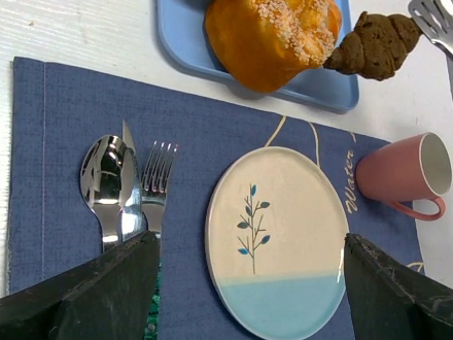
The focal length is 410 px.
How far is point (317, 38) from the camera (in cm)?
39.8
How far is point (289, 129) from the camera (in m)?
0.47
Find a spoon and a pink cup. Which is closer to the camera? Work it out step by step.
Spoon: at (105, 181), depth ≈ 30.9 cm
Pink cup: at (410, 169), depth ≈ 48.5 cm
Comparison: 30.9 < 48.5
Closer: spoon
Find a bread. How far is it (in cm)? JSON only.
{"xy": [273, 23], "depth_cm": 35.9}
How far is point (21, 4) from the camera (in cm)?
30.8
